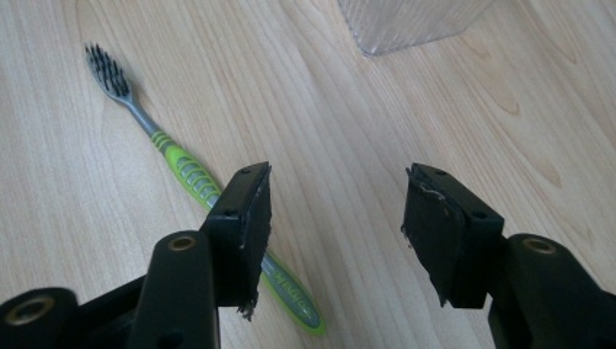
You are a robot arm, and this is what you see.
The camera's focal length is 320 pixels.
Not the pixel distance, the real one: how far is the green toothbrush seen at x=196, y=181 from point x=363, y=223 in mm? 89 mm
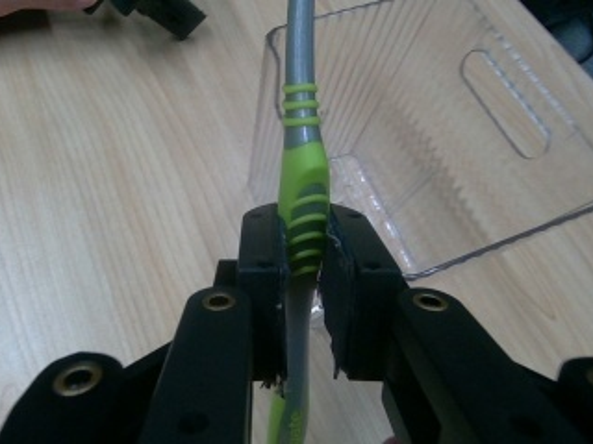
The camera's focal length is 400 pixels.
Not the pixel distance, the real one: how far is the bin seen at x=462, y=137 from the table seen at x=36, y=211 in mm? 227 mm
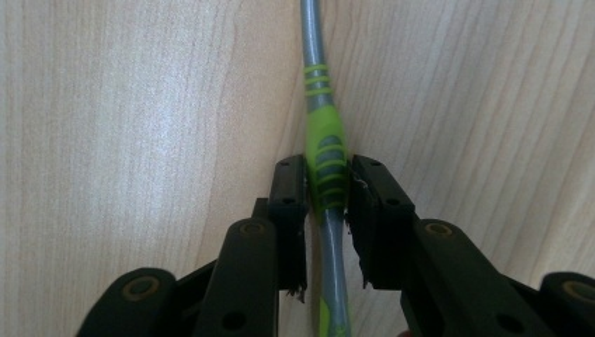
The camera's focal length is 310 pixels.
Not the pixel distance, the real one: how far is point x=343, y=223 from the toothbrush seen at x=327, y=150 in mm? 23 mm
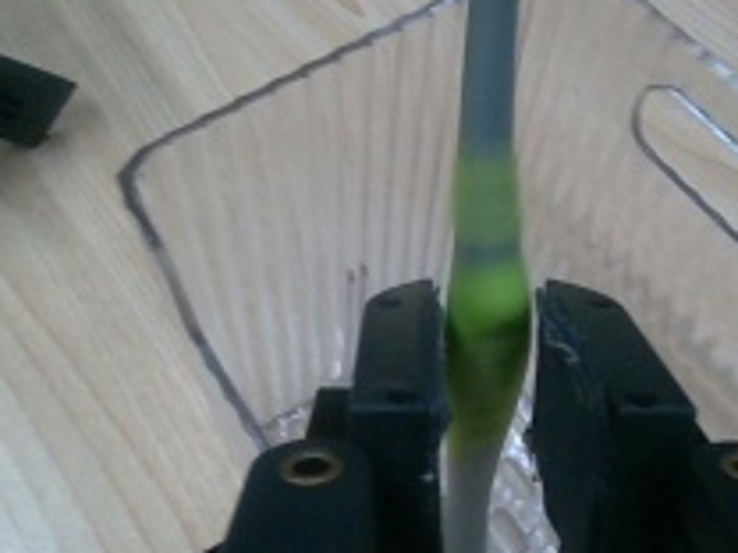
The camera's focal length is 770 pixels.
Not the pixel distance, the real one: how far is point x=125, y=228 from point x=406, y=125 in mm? 122 mm
